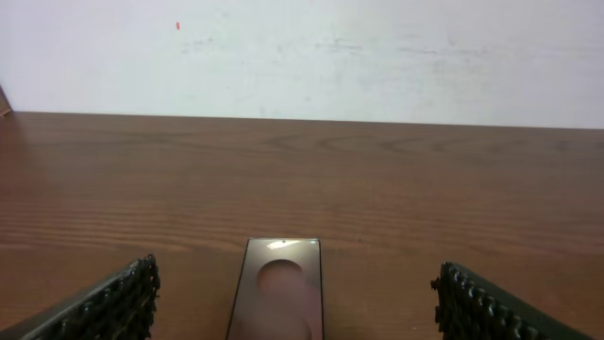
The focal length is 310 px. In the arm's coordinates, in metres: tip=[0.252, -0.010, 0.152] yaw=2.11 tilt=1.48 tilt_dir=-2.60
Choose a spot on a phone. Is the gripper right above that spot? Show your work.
Phone: at (277, 306)
Spot straight below the gripper: below the picture
Offset right in the picture ≈ -0.016 m
Offset up in the picture ≈ 0.104 m
Picture right, in the arm's axes = (cos(yaw), sin(yaw)) = (cos(2.11), sin(2.11)) = (-0.513, 0.858)
Picture up, in the arm's axes = (-sin(yaw), cos(yaw)) = (-0.858, -0.513)
Move = offset right × picture right + offset up × picture up = -0.016 × (-0.513, 0.858) + 0.104 × (-0.858, -0.513) = (-0.081, -0.067) m
Target = tip + move = (0.252, -0.010) + (-0.081, -0.067) = (0.171, -0.077) m
Distance to move = √((-0.081)² + (-0.067)²) = 0.105 m
Lined up (within 0.02 m)? 0.105 ≥ 0.02, so no
